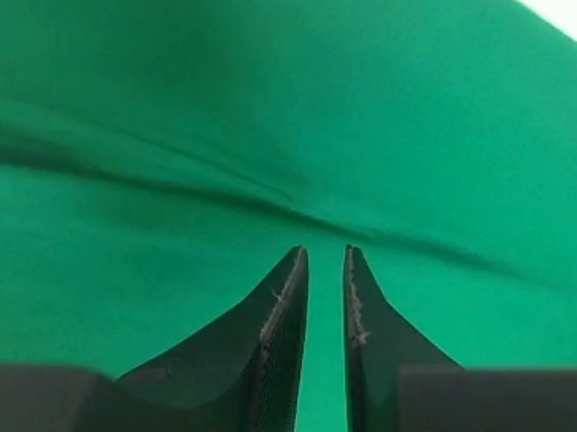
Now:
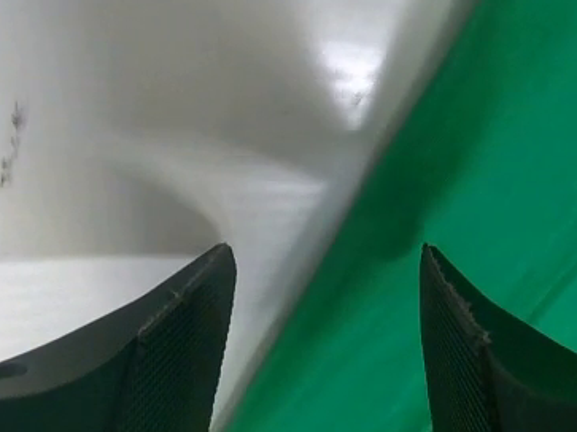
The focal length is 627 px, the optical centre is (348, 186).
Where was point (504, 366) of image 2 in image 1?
on the gripper
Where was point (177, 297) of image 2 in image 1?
on the gripper
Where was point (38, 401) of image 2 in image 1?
on the gripper
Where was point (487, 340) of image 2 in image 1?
on the gripper
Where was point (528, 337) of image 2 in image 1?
on the gripper
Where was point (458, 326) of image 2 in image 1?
on the gripper
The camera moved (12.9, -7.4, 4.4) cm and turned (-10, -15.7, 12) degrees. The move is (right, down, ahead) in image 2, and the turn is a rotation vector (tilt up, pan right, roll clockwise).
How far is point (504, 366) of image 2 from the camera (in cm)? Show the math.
In image 1: it moves with the camera, so can't triangulate
Depth ≈ 8.0 cm
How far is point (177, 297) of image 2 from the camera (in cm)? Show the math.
In image 1: it moves with the camera, so can't triangulate
Depth ≈ 10.9 cm
